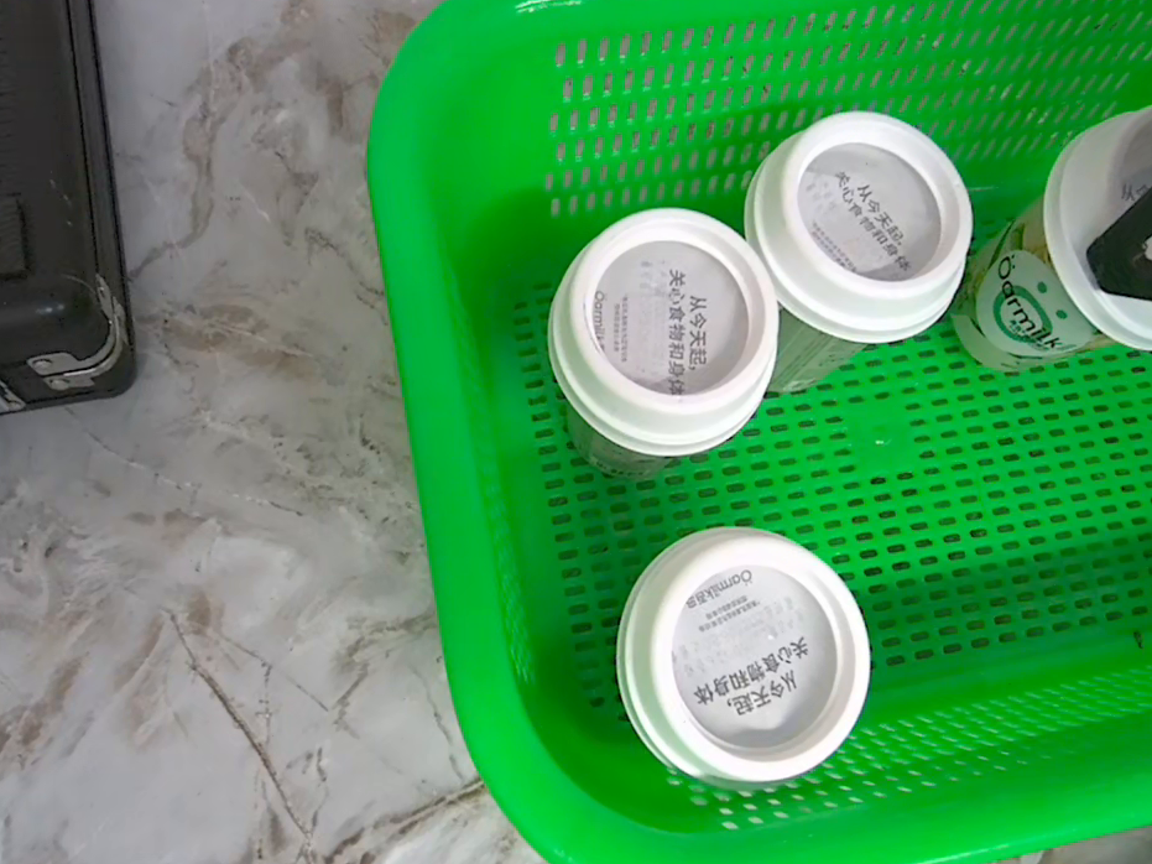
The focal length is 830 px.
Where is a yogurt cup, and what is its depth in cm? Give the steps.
Location: (856, 198)
Opposite edges: (843, 114), (877, 343)
Span in pixels = sqrt((877 - 843)^2 + (343 - 114)^2) = 232 px
True span ≈ 6.8 cm
Depth = focal length * true span / span in pixels = 830 * 6.8 / 232 = 24.3 cm
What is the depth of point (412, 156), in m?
0.238
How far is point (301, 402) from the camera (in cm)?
32.2
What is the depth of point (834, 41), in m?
0.280
